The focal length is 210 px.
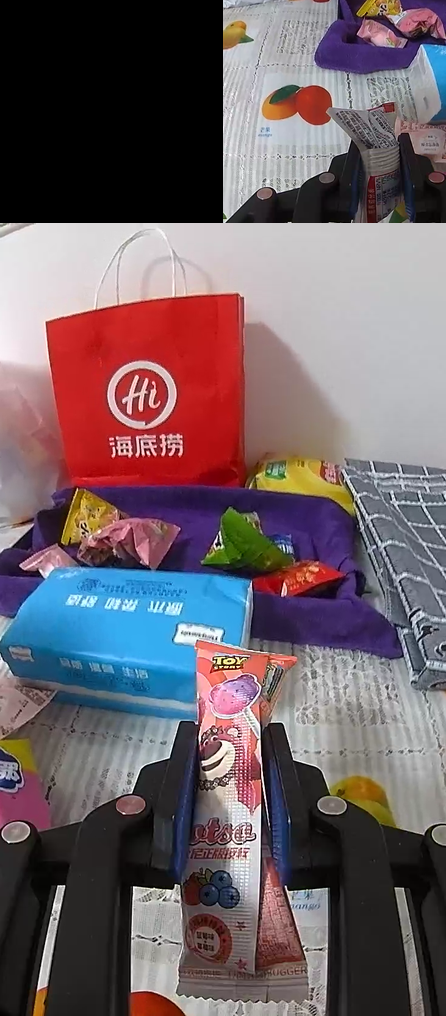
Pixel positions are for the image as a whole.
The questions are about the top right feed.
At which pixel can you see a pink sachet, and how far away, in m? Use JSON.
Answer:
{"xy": [430, 139], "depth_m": 0.190}

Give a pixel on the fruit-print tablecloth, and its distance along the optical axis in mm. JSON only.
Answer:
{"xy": [227, 89], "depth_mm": 242}

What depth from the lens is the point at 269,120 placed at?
22.3cm

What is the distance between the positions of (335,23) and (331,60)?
51mm

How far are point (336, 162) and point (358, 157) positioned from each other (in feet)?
0.03

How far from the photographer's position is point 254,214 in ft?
0.20

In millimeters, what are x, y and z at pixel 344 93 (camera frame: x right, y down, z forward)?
(12, -22, 242)

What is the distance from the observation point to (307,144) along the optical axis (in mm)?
211

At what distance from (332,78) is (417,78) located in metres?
0.10

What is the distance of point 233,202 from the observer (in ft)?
0.58

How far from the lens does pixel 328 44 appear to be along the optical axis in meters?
0.24

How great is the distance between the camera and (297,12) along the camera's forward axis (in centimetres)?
31.7

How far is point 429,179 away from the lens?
70 millimetres

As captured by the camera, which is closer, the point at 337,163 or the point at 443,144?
the point at 337,163

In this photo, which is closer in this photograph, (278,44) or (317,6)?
(278,44)

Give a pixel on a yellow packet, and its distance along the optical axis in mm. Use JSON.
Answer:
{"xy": [380, 6], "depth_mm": 278}

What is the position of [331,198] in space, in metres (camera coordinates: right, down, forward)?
(-0.002, 0.033, 0.074)

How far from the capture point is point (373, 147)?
0.10 metres

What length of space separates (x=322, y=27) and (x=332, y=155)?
0.20 meters

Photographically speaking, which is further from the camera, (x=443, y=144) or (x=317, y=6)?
(x=317, y=6)
